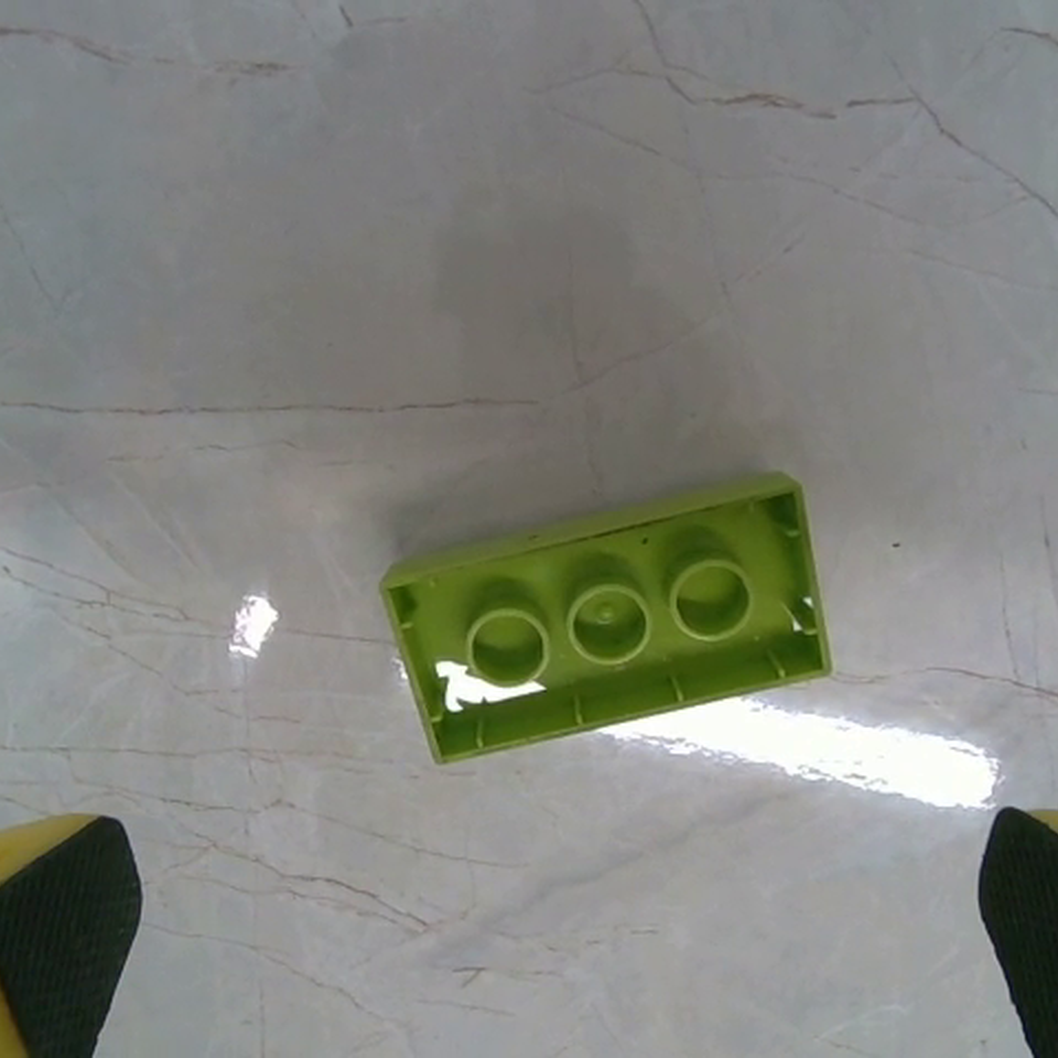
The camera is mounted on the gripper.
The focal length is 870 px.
From the viewpoint of this photo, the upside-down lime green lego located at (609, 620) is fourteen centimetres away.
The estimated width of the upside-down lime green lego located at (609, 620) is three centimetres.
The object referred to as the upside-down lime green lego located at (609, 620) is roughly six centimetres long.
